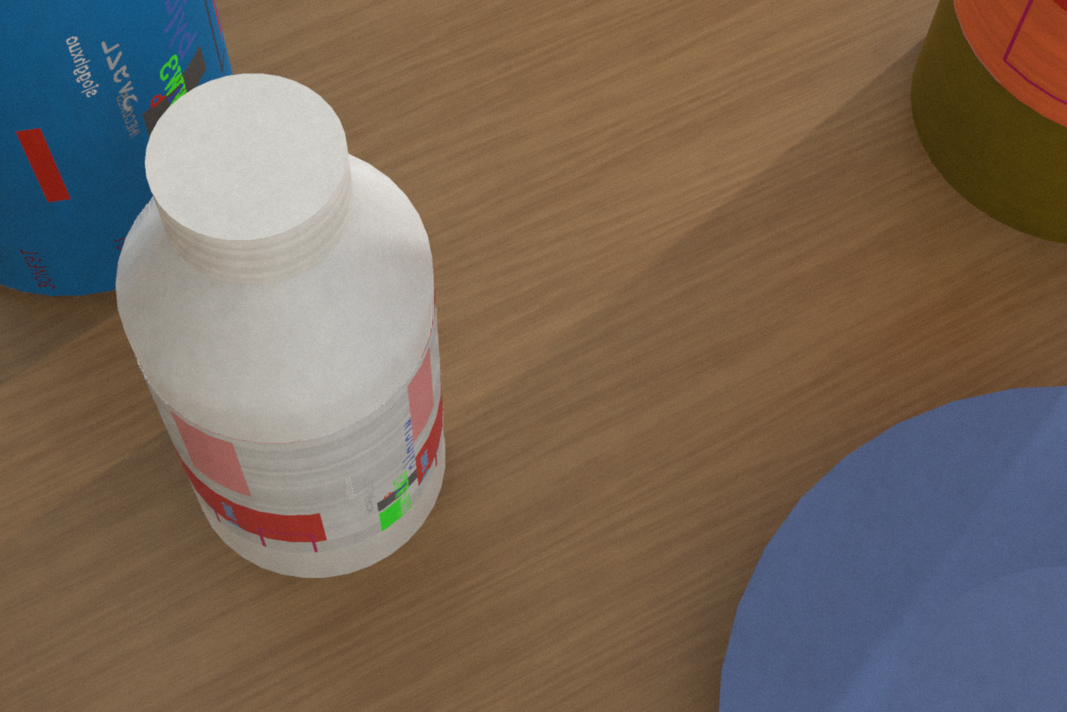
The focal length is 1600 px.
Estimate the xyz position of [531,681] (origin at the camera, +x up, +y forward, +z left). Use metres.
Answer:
(-0.065, 0.319, 0.000)

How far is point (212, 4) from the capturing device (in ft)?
1.067

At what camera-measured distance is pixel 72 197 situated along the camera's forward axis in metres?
0.319

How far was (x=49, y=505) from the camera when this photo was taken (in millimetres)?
334

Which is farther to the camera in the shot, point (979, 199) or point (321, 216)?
point (979, 199)

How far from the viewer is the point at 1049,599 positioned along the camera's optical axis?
1.067 ft

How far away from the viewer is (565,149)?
14.88 inches

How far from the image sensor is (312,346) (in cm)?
25.3

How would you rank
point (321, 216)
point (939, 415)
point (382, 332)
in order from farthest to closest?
point (939, 415), point (382, 332), point (321, 216)

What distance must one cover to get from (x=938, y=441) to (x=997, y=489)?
0.016 metres

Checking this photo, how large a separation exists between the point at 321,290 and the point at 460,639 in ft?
0.332

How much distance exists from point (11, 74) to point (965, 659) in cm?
21.3

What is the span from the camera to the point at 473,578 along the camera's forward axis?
0.329 meters

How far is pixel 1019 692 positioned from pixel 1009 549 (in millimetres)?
29

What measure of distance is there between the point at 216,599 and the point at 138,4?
0.119 metres

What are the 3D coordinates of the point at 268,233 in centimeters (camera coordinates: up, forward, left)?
(1.8, 23.3, 3.8)

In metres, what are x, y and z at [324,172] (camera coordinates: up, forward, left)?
(0.027, 0.238, 0.031)

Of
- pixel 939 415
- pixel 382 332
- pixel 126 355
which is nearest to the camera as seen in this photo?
pixel 382 332

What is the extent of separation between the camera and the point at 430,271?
0.888ft

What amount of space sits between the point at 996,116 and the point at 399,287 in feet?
0.506

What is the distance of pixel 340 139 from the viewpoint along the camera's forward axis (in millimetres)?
241

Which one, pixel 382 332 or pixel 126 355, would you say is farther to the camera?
pixel 126 355
